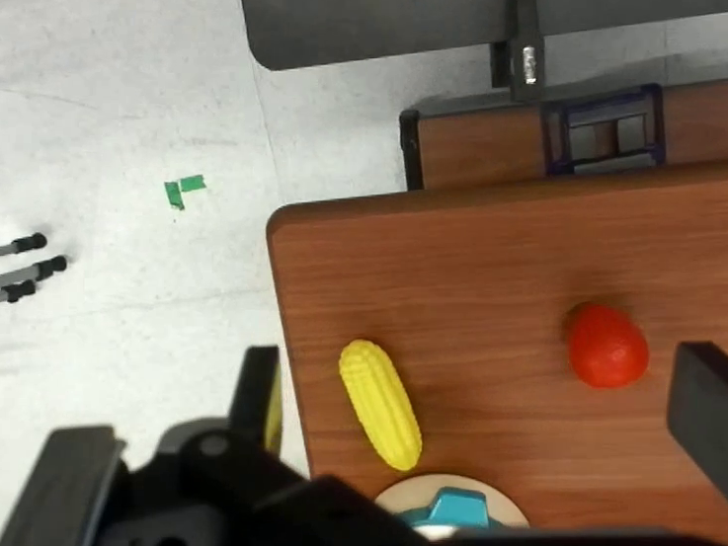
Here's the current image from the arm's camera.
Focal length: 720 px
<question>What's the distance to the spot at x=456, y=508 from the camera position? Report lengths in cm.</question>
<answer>That's 42.5 centimetres.</answer>
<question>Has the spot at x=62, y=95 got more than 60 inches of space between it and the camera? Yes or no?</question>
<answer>No.</answer>
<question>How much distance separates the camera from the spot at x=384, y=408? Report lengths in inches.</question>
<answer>The depth is 16.9 inches.</answer>
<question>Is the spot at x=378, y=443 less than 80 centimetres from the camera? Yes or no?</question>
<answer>Yes.</answer>
